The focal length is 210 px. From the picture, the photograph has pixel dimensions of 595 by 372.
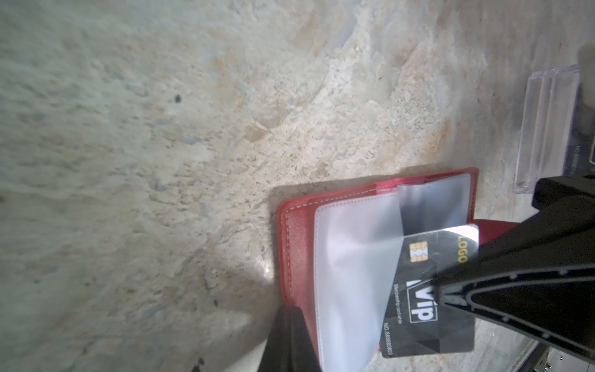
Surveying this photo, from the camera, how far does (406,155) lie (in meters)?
0.120

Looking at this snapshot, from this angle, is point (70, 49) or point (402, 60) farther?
point (402, 60)

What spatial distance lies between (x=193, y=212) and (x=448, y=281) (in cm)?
13.8

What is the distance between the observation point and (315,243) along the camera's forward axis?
0.093m

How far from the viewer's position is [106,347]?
0.063 m

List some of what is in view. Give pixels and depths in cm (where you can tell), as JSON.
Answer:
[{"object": "small clear plastic box", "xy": [544, 129]}, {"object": "black credit card", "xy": [425, 299], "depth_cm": 12.4}]

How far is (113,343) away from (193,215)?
0.043m

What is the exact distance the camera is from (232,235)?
0.078m

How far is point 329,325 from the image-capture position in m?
0.102

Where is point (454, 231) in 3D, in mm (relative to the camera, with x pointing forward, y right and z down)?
(116, 94, 18)

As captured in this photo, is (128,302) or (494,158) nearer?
(128,302)

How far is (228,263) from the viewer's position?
0.078 metres

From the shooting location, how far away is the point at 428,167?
132 millimetres

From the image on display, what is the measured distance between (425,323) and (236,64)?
0.534ft

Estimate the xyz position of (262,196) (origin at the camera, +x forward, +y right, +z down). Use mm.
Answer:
(81, -10, 0)

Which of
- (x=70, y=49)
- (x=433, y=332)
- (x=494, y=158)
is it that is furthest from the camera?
(x=494, y=158)

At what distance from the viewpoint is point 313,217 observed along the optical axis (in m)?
0.091

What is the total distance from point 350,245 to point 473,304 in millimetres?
82
